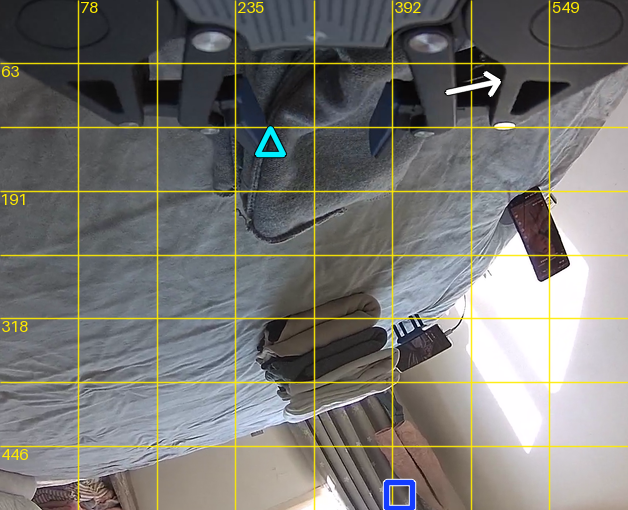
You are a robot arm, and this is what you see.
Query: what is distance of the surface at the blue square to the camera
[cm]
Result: Estimated at 206.2 centimeters.
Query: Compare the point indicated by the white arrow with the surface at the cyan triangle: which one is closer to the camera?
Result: The point indicated by the white arrow is nearer the lens.
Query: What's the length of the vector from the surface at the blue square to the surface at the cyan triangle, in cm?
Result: About 260.3 centimeters.
